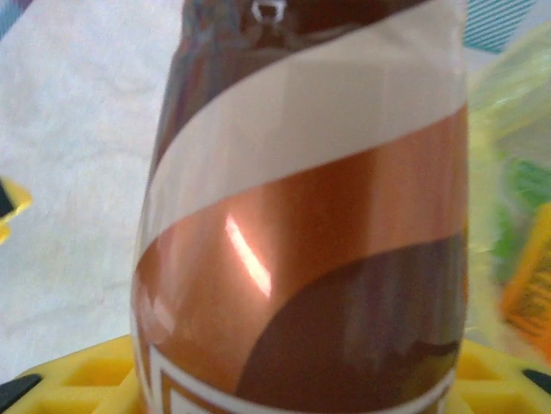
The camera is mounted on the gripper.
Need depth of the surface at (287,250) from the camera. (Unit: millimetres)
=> 53 millimetres.
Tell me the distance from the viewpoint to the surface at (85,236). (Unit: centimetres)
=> 46.0 centimetres.
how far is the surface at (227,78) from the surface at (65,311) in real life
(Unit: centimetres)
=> 47.1 centimetres.
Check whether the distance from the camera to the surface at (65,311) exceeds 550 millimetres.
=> No.
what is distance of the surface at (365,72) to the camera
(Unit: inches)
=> 2.3 inches.
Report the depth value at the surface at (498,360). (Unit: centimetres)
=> 6.5 centimetres.
